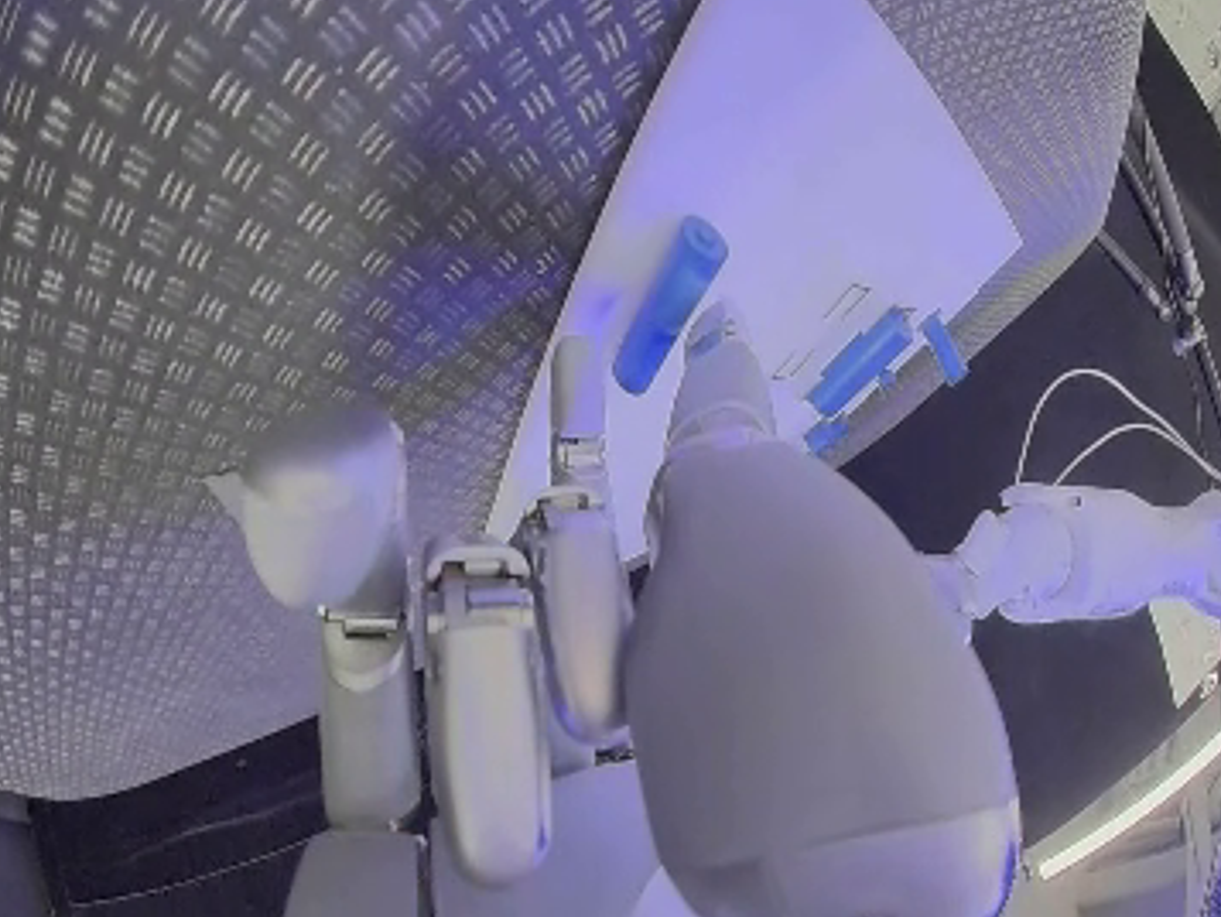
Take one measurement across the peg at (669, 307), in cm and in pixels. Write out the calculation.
Physical size ~ 4.9 cm
Edge pixels: (627, 391), (710, 226)
Size in the image = sqrt((710 - 627)**2 + (391 - 226)**2) = 185 px
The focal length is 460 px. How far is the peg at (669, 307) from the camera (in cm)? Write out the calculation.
Depth = focal length * physical size / size in the image = 460 * 4.9 / 185 = 12.2 cm
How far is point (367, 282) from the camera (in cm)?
8.8
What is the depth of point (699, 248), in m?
0.111
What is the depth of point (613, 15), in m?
0.071
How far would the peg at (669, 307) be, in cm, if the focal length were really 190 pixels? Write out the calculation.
Depth = focal length * physical size / size in the image = 190 * 4.9 / 185 = 5.0 cm
